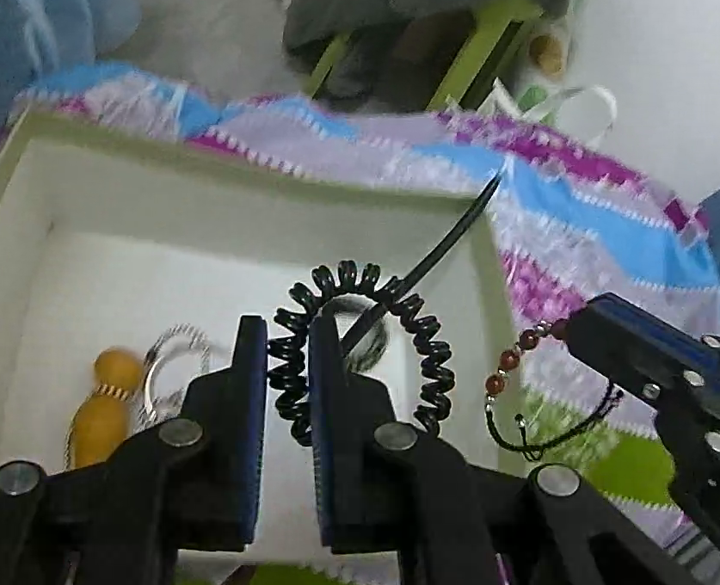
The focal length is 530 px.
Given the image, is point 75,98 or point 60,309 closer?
point 75,98

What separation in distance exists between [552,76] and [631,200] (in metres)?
0.467

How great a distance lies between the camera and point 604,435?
1.274 feet

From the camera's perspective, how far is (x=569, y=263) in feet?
1.486

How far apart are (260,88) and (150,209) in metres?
0.768

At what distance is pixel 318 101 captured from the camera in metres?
0.974

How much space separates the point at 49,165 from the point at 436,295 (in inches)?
8.93

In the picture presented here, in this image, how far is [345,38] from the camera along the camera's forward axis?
0.847 m

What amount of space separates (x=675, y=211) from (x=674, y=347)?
47.9 cm

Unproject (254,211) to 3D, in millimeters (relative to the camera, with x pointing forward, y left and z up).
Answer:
(268, 55, 42)

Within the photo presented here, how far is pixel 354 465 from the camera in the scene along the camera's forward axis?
0.079 metres

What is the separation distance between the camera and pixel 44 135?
0.206 m

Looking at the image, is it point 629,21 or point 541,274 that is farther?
point 629,21

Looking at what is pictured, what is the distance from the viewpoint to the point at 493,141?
54.6cm

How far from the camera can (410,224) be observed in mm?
286

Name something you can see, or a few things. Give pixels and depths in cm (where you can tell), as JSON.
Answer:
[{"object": "white open box", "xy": [17, 232], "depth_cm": 22.1}, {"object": "black spiral hair tie", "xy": [426, 344]}, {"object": "black cord", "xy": [418, 270]}]

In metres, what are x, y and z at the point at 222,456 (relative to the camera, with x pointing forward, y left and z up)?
(0.079, 0.021, -0.026)

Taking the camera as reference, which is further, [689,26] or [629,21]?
[629,21]
